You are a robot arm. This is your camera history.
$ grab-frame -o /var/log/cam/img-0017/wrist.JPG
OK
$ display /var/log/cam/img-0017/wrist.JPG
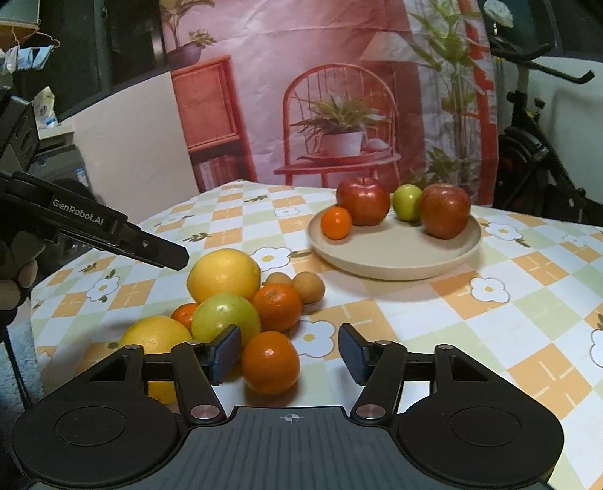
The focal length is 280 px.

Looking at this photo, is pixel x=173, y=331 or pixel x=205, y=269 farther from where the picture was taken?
pixel x=205, y=269
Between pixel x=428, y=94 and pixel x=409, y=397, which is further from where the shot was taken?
pixel x=428, y=94
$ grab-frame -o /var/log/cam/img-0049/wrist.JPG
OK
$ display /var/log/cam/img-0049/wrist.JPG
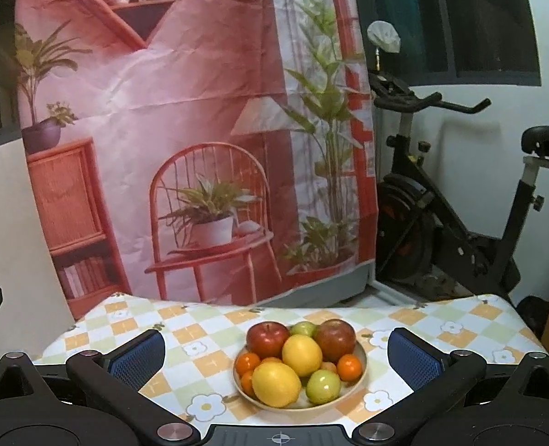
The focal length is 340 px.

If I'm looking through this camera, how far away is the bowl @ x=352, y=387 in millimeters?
414
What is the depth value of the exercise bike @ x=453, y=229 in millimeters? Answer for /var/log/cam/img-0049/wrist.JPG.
1085
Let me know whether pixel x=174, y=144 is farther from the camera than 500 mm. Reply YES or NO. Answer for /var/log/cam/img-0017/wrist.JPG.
YES
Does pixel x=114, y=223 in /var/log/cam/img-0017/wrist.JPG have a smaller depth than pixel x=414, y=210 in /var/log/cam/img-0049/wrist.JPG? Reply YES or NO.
YES
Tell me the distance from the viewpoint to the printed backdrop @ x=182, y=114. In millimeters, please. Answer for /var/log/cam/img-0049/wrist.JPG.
974
